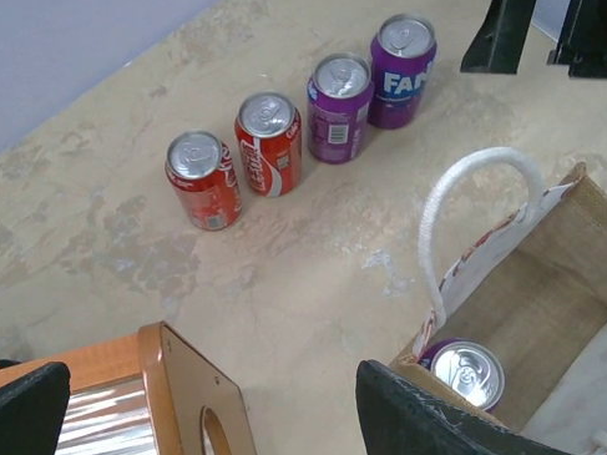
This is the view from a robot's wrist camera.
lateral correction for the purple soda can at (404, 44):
Right
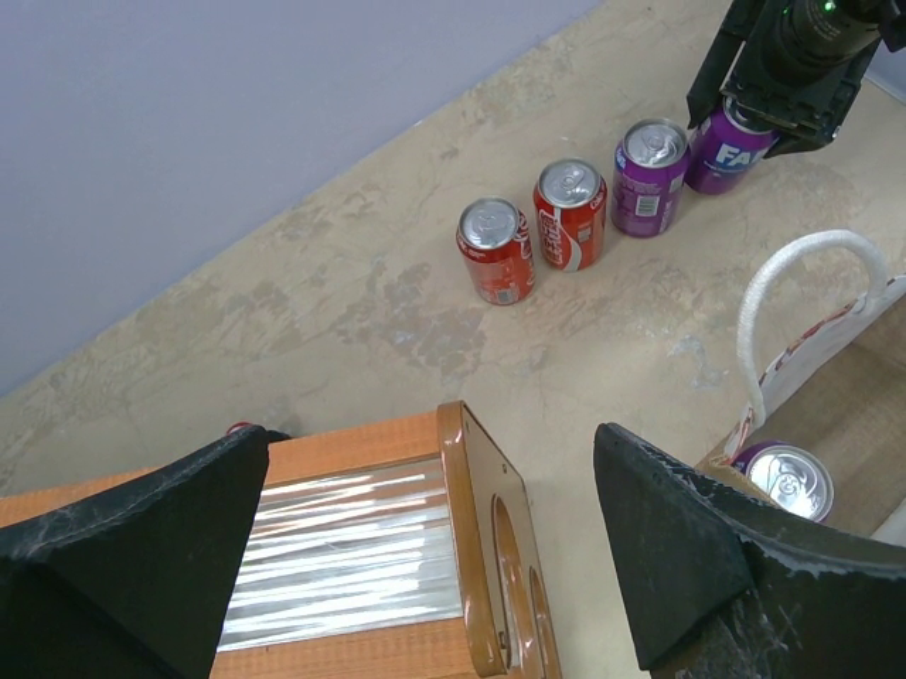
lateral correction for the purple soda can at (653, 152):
Right
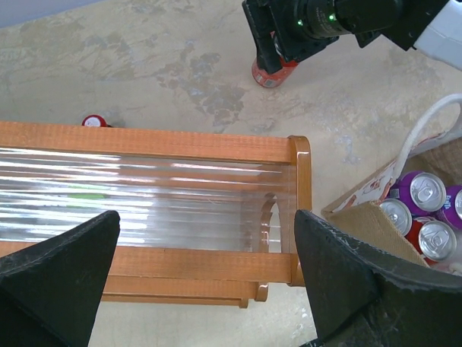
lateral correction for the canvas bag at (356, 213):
Right
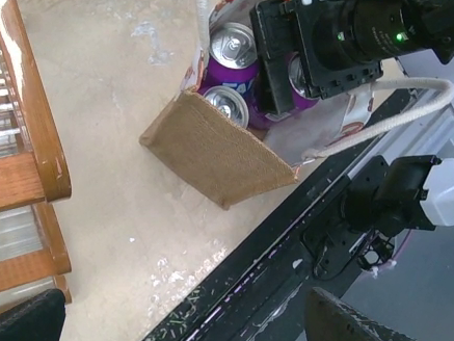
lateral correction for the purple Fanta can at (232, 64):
Right
